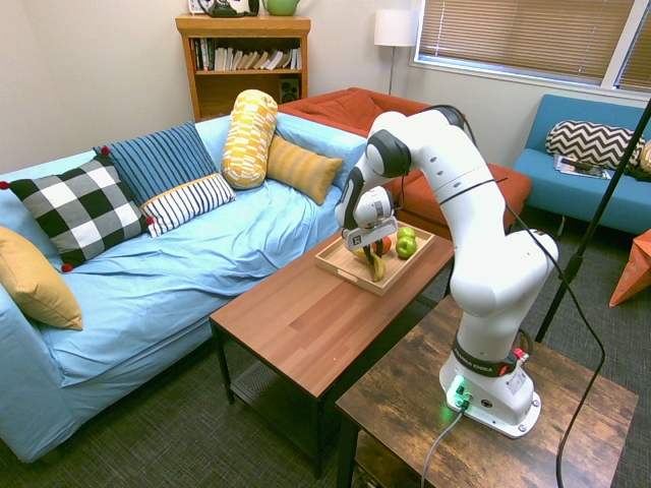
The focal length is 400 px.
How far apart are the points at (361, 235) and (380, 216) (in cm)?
16.2
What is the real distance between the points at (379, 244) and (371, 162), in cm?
45.4
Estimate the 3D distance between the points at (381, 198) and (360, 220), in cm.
9.2
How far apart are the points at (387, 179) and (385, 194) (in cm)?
17.1
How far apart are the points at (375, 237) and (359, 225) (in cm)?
20.7
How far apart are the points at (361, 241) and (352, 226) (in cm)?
19.0
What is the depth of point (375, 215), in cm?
119.3
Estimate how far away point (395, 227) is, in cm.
139.3
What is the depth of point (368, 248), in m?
1.393
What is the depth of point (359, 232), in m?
1.340
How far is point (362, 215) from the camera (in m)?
1.172
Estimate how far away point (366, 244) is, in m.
1.382
